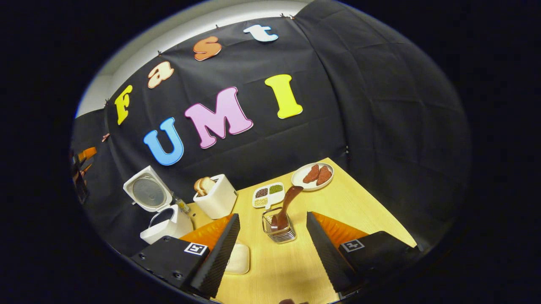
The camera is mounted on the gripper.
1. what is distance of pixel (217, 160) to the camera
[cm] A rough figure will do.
82 cm
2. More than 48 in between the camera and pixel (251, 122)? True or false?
false
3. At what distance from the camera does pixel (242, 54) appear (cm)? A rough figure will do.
64 cm
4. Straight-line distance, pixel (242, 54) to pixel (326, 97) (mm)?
652 mm
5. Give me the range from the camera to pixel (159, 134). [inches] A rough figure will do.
27 in
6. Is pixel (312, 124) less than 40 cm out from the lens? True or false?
false
